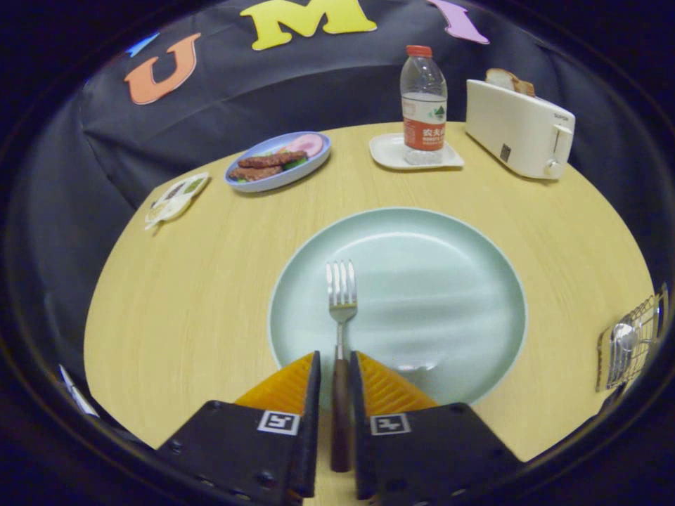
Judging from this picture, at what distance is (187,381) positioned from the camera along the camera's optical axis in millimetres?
157

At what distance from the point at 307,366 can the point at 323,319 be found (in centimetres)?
6.3

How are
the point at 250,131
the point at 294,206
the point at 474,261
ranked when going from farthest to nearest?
1. the point at 250,131
2. the point at 294,206
3. the point at 474,261

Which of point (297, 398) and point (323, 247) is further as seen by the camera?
point (323, 247)

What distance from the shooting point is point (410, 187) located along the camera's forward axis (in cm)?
29.0

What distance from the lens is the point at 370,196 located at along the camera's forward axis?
0.955 ft

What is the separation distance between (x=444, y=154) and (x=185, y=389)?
1.684ft

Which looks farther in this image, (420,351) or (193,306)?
(193,306)

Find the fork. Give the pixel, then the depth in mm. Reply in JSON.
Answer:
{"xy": [341, 309], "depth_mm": 187}

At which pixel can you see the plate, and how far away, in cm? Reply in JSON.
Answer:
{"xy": [448, 282], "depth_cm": 18.5}

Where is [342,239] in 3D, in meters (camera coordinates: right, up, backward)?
(0.005, 0.015, -0.227)

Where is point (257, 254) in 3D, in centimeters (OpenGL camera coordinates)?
(-9.6, -0.2, -26.1)

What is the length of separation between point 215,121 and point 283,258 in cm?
60.9

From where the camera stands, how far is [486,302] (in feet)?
0.529

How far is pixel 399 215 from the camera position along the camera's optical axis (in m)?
0.224

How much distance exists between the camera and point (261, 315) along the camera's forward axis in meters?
0.204

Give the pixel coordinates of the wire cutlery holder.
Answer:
(641, 331)

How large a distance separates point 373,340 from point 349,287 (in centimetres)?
5.8

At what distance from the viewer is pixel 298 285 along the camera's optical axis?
201mm

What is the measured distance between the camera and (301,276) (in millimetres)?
205
